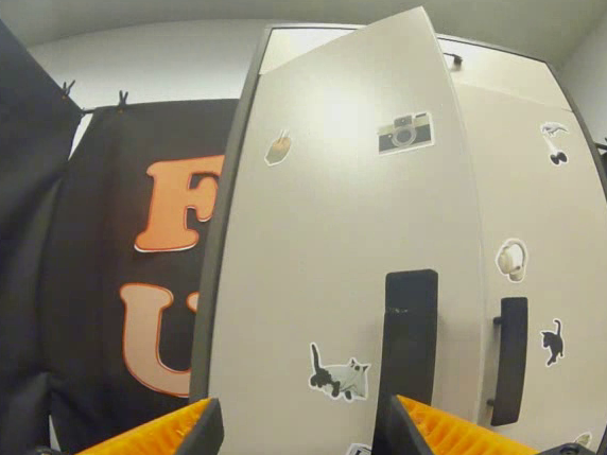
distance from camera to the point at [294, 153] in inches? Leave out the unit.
13.7
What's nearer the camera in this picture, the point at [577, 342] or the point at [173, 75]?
point at [577, 342]
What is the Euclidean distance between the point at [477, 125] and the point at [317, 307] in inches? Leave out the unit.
13.0
